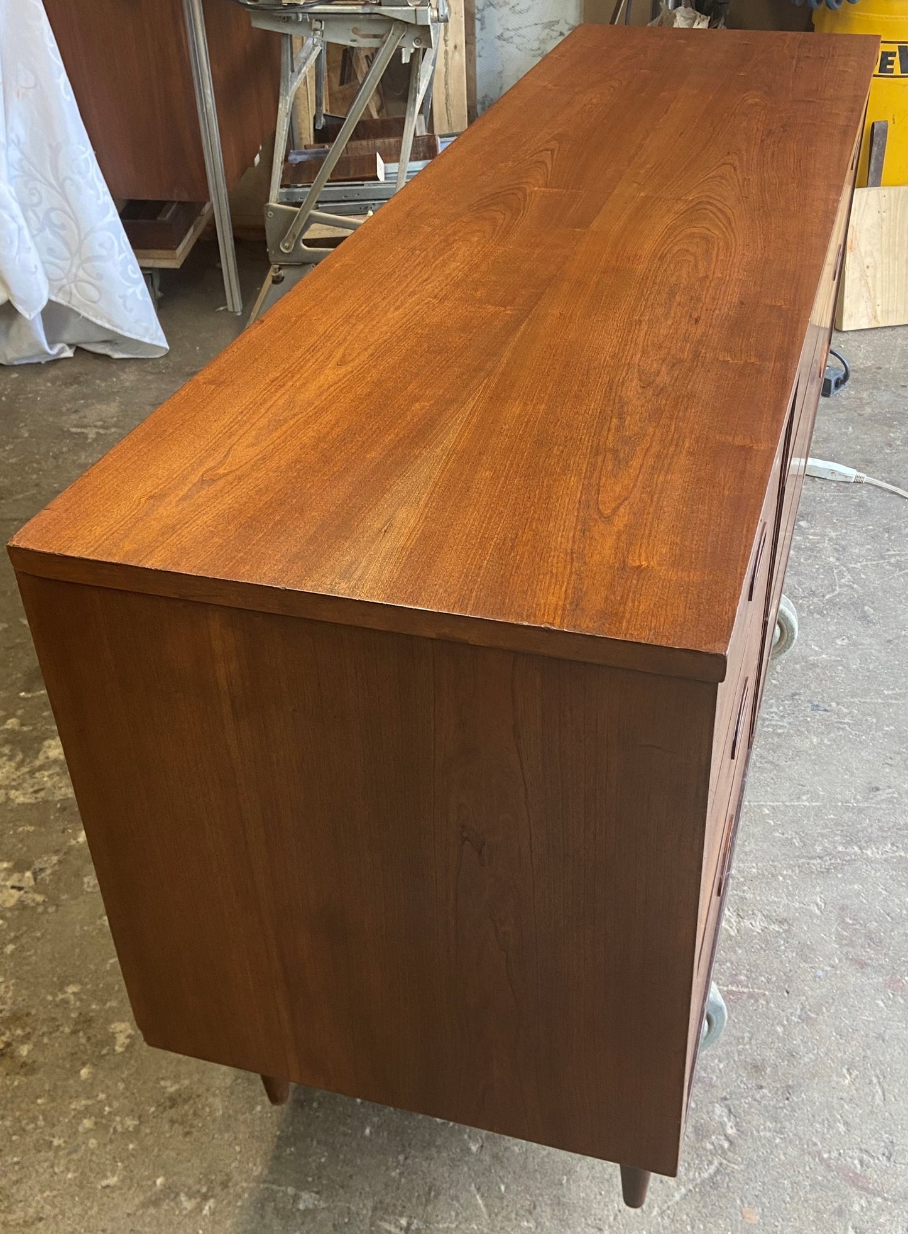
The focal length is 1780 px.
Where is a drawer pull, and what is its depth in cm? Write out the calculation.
Pixel: (756, 563)
Opposite edges: (749, 599), (764, 521)
Apparent size = sqrt((764 - 749)**2 + (599 - 521)**2) = 79 px
True size ~ 6.7 cm
Distance = focal length * true size / apparent size = 1780 * 6.7 / 79 = 151.0 cm
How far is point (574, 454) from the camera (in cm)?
151.9
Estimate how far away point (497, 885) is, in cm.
146.7
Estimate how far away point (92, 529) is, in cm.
143.1
